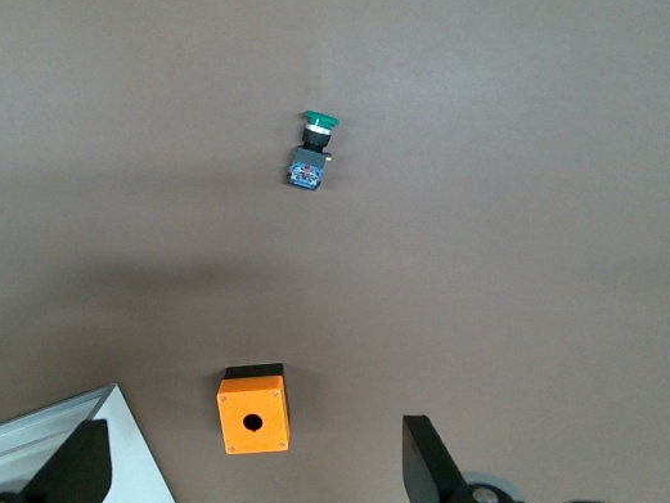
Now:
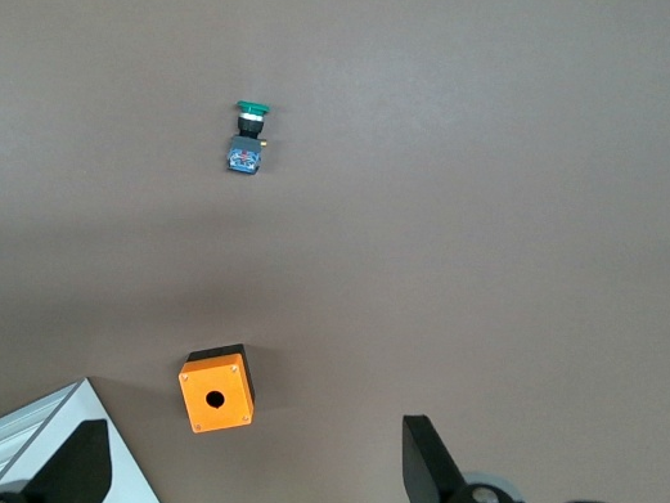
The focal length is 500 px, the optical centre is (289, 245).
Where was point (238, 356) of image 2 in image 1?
[279, 379]
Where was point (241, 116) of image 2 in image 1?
[307, 127]
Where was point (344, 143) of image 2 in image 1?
[413, 164]
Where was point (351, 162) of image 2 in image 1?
[419, 185]
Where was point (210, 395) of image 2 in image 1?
[247, 418]
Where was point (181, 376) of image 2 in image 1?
[220, 395]
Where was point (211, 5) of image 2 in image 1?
[285, 4]
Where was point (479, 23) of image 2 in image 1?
[576, 47]
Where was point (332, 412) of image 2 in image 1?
[369, 441]
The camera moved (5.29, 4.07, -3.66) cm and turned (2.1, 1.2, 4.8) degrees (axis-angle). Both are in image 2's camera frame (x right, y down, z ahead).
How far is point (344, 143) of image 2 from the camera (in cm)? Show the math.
Same point in image 1: (413, 164)
Lens distortion: small
With the camera's turn undone = (413, 164) rotated by (-2.1, -1.2, -4.8) degrees = (395, 173)
Disparity in x = 395 - 344 = 51 px
Pixels from centre = 395 - 289 = 106 px
Depth = (focal length × move right - pixels from centre × move ahead) / disparity = (500 × 5.29 - 106 × (-3.66)) / 51 = (2645 - (-387.96)) / 51 = 3032.96 / 51 = 59.5 cm
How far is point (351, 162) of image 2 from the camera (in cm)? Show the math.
Same point in image 1: (419, 185)
Lens distortion: small
With the camera's turn undone = (419, 185) rotated by (-2.1, -1.2, -4.8) degrees = (403, 194)
Disparity in x = 403 - 351 = 52 px
Pixels from centre = 403 - 289 = 114 px
Depth = (focal length × move right - pixels from centre × move ahead) / disparity = (500 × 5.29 - 114 × (-3.66)) / 52 = (2645 - (-417.24)) / 52 = 3062.24 / 52 = 58.9 cm
